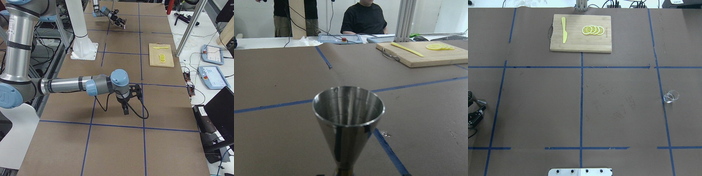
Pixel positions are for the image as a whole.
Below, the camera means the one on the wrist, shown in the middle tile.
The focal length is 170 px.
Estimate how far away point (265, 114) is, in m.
0.29
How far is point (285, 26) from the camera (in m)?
1.42
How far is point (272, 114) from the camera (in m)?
0.29
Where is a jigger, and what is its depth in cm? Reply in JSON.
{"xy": [348, 120], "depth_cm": 14.1}
